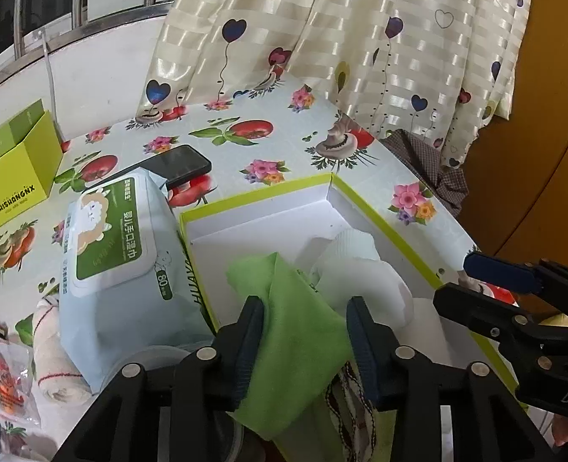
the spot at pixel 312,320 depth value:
11.8 cm
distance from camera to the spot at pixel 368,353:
7.6 cm
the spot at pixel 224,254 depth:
21.1 cm
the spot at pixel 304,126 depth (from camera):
36.9 cm
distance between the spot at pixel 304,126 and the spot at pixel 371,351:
35.4 cm
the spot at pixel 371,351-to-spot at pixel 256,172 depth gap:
22.5 cm
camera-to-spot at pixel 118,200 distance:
15.4 cm
